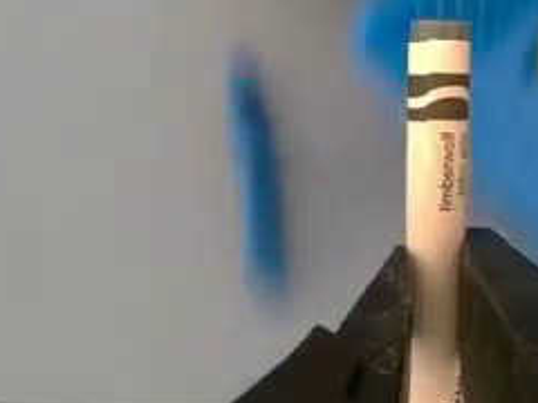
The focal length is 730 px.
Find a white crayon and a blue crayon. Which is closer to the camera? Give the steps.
White crayon: pixel (440, 155), depth ≈ 9.6 cm
Blue crayon: pixel (263, 177), depth ≈ 19.8 cm
Comparison: 9.6 < 19.8
Closer to the camera: white crayon
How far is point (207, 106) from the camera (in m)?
0.212
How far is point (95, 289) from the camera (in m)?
0.199
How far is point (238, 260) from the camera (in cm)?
19.8
